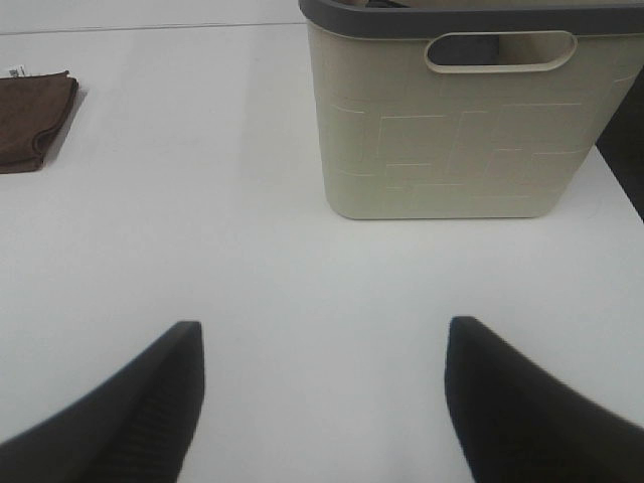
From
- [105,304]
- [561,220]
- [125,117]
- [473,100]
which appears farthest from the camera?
[125,117]

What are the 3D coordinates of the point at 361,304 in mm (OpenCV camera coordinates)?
(32, 66, 413)

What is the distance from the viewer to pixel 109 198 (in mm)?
494

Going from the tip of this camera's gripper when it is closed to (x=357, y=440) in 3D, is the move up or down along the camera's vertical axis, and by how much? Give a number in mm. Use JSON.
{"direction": "down", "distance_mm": 115}

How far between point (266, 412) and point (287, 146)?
0.938 feet

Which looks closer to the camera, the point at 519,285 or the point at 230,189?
the point at 519,285

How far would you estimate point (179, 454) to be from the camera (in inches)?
4.00

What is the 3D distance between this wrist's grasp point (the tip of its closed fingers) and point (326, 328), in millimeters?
283

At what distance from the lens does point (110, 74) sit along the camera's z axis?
2.082ft

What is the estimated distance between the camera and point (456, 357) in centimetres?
11.3

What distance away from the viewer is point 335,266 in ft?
1.439

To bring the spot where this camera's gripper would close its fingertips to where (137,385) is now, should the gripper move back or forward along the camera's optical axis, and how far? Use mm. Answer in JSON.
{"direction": "back", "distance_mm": 35}

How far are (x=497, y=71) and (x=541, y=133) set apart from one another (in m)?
0.073

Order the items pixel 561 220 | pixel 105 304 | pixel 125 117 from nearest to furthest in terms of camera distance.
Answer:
1. pixel 105 304
2. pixel 561 220
3. pixel 125 117

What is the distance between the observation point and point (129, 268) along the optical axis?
0.439 metres

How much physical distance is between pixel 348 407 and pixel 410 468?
0.055m

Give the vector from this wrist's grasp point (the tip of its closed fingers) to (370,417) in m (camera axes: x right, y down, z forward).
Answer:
(0.034, 0.103, 0.233)

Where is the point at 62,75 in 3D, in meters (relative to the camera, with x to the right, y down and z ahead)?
(-0.305, -0.175, 0.599)

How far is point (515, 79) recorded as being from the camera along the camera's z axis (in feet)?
1.123

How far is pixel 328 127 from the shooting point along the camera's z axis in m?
0.391

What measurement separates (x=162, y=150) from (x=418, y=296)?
1.022ft

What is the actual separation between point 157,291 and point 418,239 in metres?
0.231

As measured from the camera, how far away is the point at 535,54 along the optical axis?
1.270 ft

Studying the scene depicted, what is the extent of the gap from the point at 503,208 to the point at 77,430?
0.432 m

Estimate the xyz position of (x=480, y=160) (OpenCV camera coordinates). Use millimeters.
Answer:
(126, -51, 404)

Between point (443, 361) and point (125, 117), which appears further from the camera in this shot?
point (125, 117)
